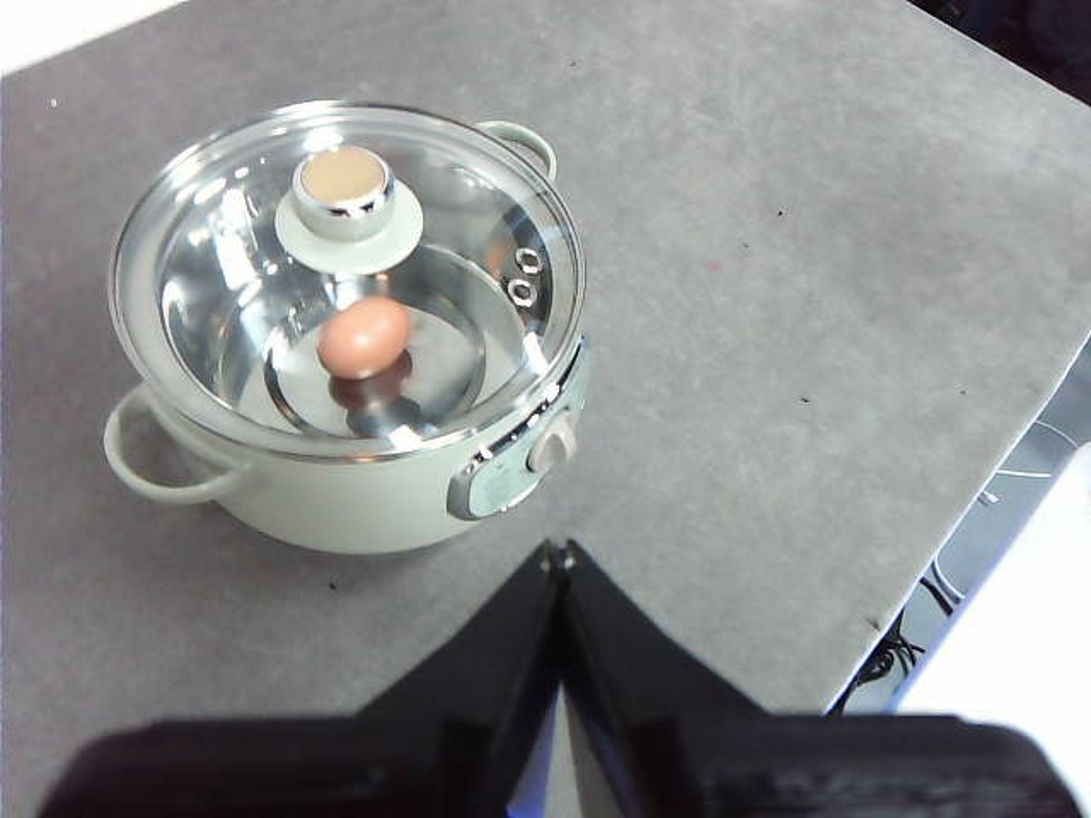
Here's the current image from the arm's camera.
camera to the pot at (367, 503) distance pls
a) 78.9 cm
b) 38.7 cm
b) 38.7 cm
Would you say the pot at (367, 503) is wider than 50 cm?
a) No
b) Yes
a) No
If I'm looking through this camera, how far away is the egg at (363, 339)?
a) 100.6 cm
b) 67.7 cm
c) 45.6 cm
c) 45.6 cm
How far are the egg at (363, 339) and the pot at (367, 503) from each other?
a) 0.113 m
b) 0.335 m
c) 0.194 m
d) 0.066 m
a) 0.113 m
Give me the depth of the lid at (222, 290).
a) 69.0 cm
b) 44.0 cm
b) 44.0 cm
